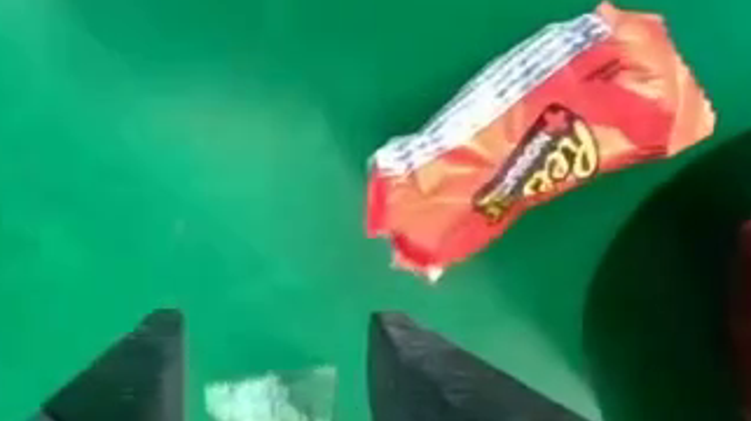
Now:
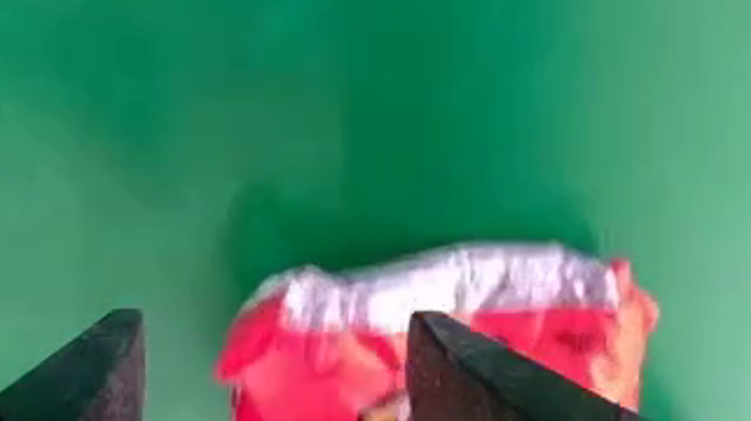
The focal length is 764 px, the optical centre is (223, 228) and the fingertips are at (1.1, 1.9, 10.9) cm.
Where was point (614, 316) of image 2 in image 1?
[614, 40]
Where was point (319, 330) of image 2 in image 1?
[414, 168]
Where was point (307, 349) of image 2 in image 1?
[413, 183]
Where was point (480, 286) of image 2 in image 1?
[513, 78]
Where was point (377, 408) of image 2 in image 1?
[492, 191]
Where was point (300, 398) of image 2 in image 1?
[430, 217]
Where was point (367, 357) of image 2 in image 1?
[457, 168]
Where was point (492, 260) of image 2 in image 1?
[512, 58]
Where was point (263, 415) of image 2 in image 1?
[415, 242]
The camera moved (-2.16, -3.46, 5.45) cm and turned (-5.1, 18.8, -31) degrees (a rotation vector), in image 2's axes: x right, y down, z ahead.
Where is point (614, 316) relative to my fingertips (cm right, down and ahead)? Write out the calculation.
Same point in image 1: (614, 40)
Lens distortion: small
Without the rotation = (614, 40) rotated by (5.1, -18.8, 31) degrees = (400, 140)
Shift in x = 400 - 614 = -214 px
Pixels from centre = 400 - 223 = 177 px
Depth = (focal length · move right - pixels from centre · move ahead) / shift = (764 · (-2.16) - 177 · 5.45) / (-214) = (-1650.24 - 964.65) / (-214) = -2614.89 / (-214) = 12.2 cm
Right of the camera = (x - centre x) · depth / focal length = (614 - 223) · 12.2 / 764 = 6.2 cm
Down from the camera = (y - centre y) · depth / focal length = (316 - 228) · 12.2 / 764 = 1.4 cm
From the fingertips = (right, down, depth) - fingertips = (6.2, 1.4, 12.2) - (1.1, 1.9, 10.9) = (5.1, -0.5, 1.3) cm
Is that point where the fingertips would close? no
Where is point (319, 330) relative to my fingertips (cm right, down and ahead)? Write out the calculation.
Same point in image 1: (414, 168)
Lens distortion: small
Without the rotation = (414, 168) rotated by (5.1, -18.8, 31) degrees = (193, 144)
Shift in y = 144 - 330 = -186 px
Pixels from centre = 144 - 228 = -84 px
Depth = (focal length · move down - pixels from centre · move ahead) / shift = (764 · (-3.46) - (-84) · 5.45) / (-186) = (-2643.44 - (-457.8)) / (-186) = -2185.64 / (-186) = 11.8 cm
Right of the camera = (x - centre x) · depth / focal length = (319 - 223) · 11.8 / 764 = 1.5 cm
Down from the camera = (y - centre y) · depth / focal length = (330 - 228) · 11.8 / 764 = 1.6 cm
From the fingertips = (right, down, depth) - fingertips = (1.5, 1.6, 11.8) - (1.1, 1.9, 10.9) = (0.4, -0.3, 0.9) cm
Is that point where the fingertips would close? maybe
